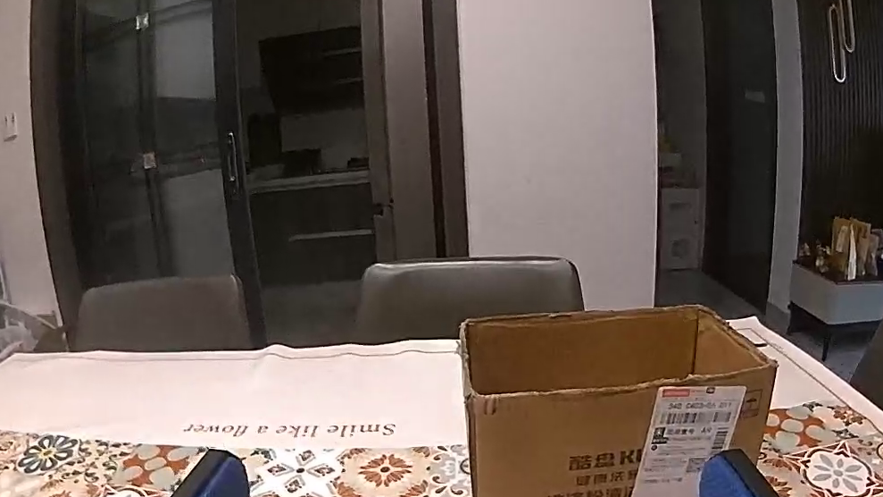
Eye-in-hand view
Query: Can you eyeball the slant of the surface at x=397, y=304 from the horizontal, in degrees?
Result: 66°.
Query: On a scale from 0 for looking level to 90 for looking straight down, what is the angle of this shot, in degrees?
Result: 13°.
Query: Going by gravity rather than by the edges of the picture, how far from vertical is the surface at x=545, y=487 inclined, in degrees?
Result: 2°.
